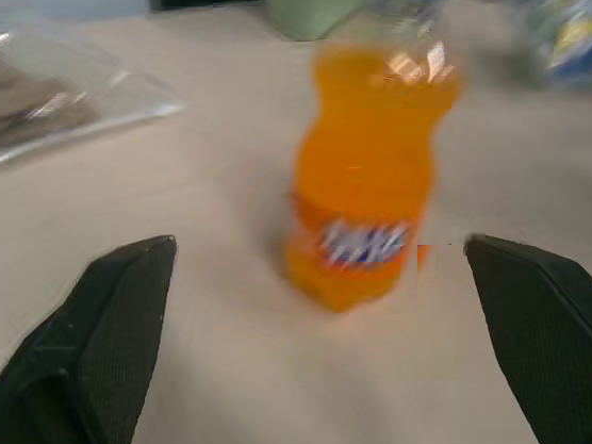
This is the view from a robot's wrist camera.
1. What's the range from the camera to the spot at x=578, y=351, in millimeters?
~65 millimeters.
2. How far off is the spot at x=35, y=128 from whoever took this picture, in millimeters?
~278 millimeters.
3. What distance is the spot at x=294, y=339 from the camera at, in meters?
~0.190 meters.
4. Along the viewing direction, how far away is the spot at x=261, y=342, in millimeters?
~188 millimeters.
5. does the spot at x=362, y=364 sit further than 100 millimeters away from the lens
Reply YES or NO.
YES.
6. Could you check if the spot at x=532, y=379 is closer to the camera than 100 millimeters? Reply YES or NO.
YES.
